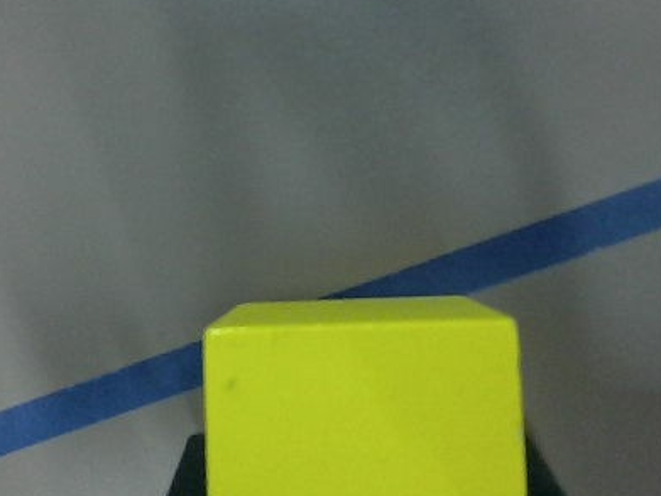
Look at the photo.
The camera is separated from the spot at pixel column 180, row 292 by 18.1 centimetres.
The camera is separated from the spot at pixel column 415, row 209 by 17.6 centimetres.
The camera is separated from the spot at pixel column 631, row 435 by 17.1 centimetres.
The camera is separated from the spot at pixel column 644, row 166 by 17.1 centimetres.
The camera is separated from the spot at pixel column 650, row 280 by 17.1 centimetres.
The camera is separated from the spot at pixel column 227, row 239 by 18.0 centimetres.
